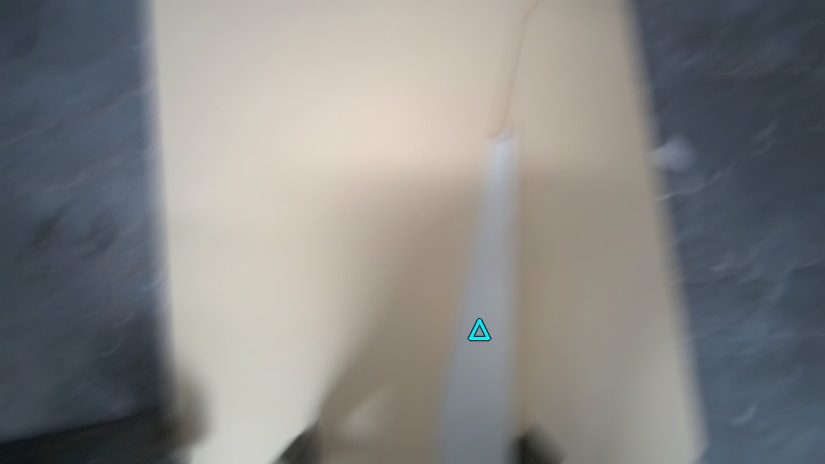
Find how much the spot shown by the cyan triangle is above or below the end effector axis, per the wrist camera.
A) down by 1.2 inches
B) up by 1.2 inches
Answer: B
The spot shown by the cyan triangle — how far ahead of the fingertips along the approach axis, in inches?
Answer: 0.5 inches
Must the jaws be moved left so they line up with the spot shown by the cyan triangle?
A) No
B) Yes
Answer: A
